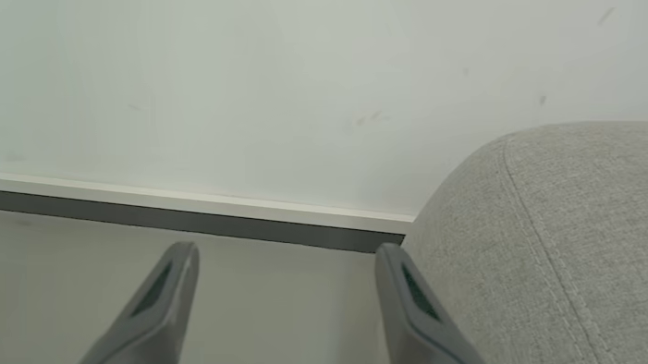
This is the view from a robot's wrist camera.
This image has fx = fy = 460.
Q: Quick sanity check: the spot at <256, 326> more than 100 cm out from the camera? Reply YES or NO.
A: NO
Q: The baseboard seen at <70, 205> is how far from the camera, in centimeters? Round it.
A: Approximately 66 cm.
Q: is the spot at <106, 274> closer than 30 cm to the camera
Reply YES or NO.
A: NO
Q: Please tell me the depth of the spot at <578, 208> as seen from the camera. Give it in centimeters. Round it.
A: I'd say 22 cm.
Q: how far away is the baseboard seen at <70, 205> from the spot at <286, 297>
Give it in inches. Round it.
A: My estimate is 14 in.
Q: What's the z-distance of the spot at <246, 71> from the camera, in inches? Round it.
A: 21 in.
